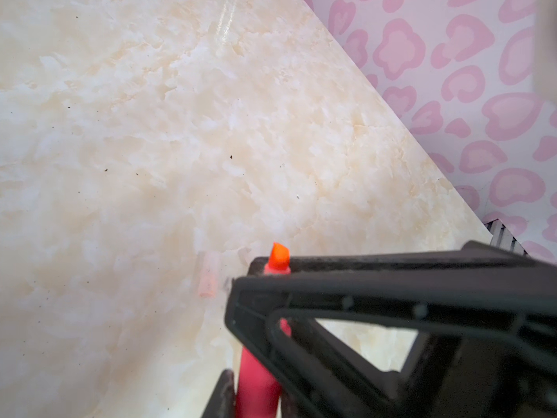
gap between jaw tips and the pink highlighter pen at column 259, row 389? Distance is 1.5 cm.
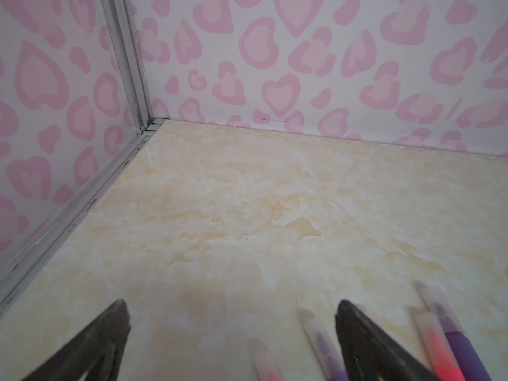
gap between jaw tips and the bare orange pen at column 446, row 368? Distance is 19.0 cm.
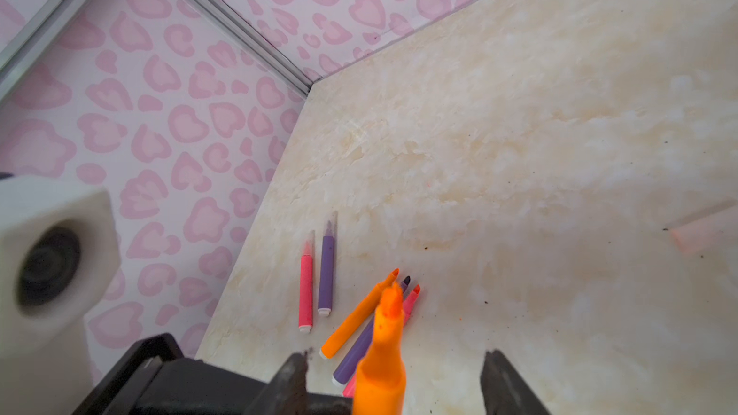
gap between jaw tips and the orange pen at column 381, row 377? Distance is 0.7 cm.
